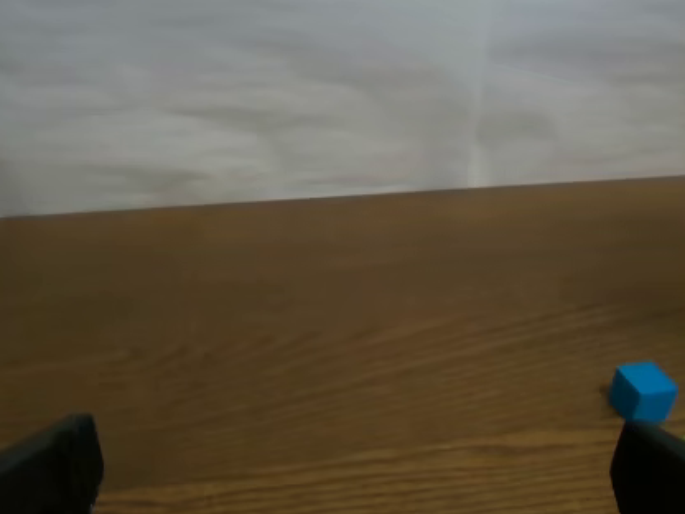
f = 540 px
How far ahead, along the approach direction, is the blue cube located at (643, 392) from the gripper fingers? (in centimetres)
19.3
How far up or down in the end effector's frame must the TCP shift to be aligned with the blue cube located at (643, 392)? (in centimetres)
down: 14.6
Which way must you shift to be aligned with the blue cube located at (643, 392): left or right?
right
